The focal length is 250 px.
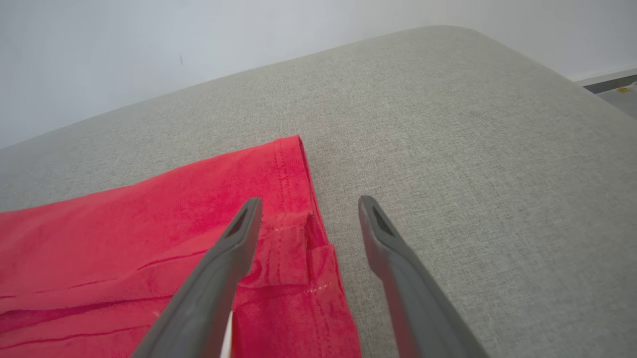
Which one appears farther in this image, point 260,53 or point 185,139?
point 260,53

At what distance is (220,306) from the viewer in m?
0.068

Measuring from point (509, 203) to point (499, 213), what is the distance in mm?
10

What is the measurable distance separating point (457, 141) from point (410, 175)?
4.8cm

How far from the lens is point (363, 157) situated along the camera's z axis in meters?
0.177

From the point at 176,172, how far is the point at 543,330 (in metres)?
0.240

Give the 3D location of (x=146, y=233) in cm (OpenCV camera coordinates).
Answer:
(-11.8, 2.5, 16.5)

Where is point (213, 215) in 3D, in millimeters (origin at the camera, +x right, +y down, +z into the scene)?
(-71, 12, 164)

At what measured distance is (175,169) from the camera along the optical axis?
0.637 feet

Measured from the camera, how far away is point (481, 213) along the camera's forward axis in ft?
0.452

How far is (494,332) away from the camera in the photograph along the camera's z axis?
0.341ft

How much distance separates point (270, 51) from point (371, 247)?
505mm

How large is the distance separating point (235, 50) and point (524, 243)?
20.93 inches

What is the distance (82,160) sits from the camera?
250 millimetres

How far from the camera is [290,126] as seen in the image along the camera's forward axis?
217 millimetres

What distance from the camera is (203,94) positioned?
0.308m

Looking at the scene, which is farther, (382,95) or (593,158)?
(382,95)

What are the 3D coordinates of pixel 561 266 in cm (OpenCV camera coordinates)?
(11.8, 3.4, 11.4)

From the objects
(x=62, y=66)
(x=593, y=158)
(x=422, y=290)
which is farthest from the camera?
(x=62, y=66)

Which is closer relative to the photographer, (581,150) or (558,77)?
(581,150)

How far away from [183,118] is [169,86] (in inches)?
12.31

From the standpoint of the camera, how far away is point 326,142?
0.638 feet

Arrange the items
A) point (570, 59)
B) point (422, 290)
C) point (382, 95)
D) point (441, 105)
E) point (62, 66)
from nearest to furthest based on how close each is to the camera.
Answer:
1. point (422, 290)
2. point (441, 105)
3. point (382, 95)
4. point (62, 66)
5. point (570, 59)
